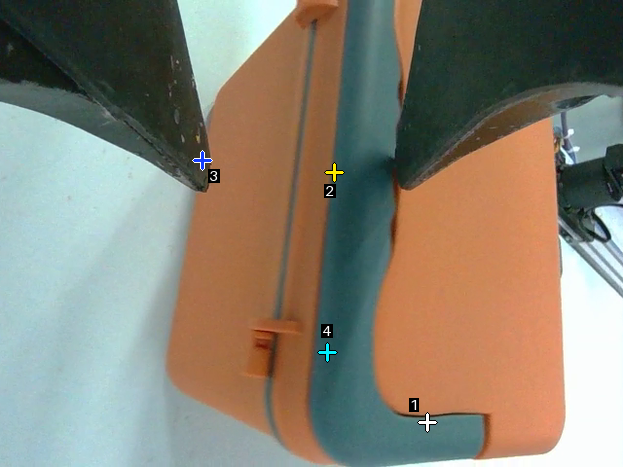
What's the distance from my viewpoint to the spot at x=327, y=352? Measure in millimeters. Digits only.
125

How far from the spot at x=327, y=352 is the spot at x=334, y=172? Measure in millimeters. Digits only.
58

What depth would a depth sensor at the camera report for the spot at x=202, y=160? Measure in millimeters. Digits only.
138

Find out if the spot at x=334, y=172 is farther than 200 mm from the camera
no

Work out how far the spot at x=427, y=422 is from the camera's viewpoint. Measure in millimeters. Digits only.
140

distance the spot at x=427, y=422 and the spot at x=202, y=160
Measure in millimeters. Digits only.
115

